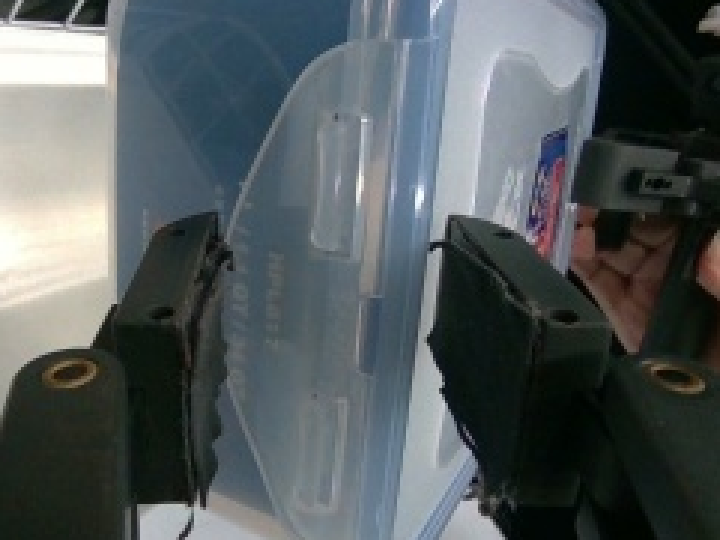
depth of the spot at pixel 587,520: 78mm
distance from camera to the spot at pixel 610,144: 237mm
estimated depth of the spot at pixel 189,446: 79mm
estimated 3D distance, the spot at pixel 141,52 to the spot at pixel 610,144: 167mm
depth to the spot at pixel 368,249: 109mm
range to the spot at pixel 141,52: 140mm
